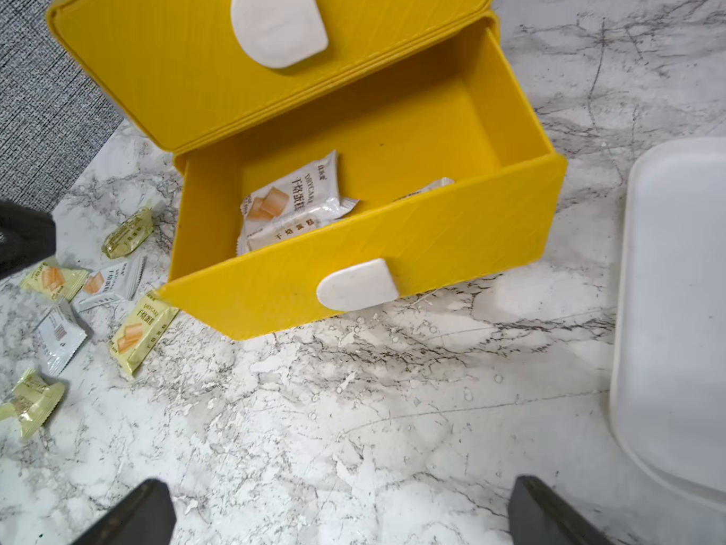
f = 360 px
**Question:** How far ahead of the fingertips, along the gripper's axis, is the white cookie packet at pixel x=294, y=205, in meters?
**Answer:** 0.176 meters.

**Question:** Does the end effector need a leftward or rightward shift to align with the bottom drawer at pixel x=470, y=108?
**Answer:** Right.

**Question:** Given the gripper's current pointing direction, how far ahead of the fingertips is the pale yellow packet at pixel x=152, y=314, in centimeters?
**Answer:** 26.3 centimeters.

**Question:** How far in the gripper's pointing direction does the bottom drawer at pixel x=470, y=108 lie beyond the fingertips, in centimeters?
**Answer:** 18.8 centimeters.

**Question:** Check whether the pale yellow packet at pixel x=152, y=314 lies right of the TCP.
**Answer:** No.

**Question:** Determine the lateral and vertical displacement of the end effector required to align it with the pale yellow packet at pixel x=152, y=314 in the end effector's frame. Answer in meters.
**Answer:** Left by 0.197 meters, then down by 0.092 meters.

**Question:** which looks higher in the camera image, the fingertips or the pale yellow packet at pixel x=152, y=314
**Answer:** The pale yellow packet at pixel x=152, y=314.

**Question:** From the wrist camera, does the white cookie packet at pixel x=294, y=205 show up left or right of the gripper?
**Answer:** Left.

